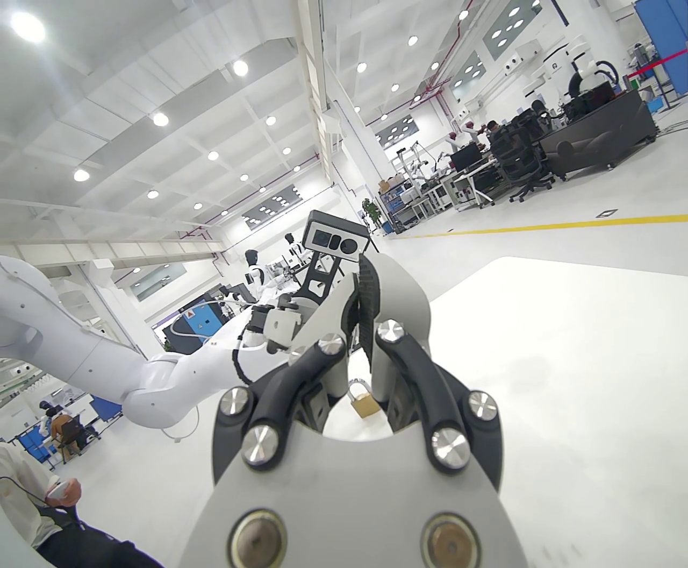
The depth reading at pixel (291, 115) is 5.4 meters.
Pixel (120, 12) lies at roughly 2.2 meters from the camera.
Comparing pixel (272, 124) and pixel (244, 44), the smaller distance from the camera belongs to pixel (244, 44).
